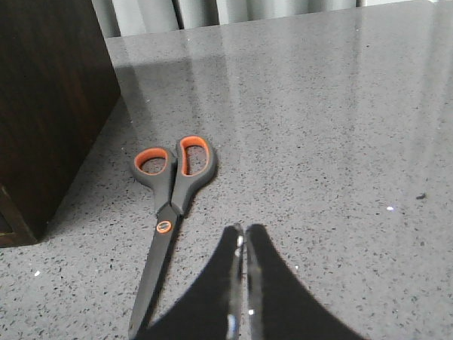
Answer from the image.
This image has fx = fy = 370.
How far do the arm's fingertips sit from the scissors at (173,185)?
Answer: 7.8 inches
